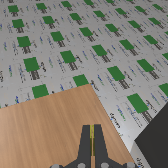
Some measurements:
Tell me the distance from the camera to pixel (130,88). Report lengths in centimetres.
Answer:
111.4 centimetres
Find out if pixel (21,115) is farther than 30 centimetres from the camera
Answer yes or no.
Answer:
no
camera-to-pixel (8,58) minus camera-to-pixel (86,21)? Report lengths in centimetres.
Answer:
-41.7 centimetres
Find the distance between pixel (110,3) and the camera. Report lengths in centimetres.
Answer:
193.1 centimetres
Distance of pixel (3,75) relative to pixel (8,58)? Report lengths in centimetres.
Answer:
17.0 centimetres
